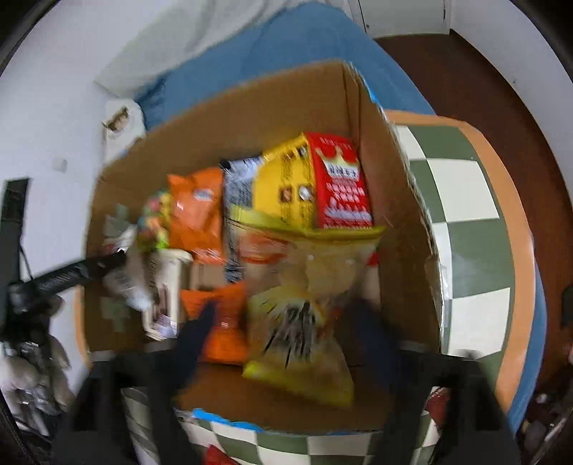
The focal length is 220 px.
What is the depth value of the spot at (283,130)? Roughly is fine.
Roughly 22 cm.
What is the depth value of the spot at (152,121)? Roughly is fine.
Roughly 97 cm.
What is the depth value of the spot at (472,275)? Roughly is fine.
Roughly 16 cm.
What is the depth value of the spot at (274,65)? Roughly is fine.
Roughly 72 cm.
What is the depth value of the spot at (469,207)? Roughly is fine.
Roughly 17 cm.
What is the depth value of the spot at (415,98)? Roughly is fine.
Roughly 50 cm.
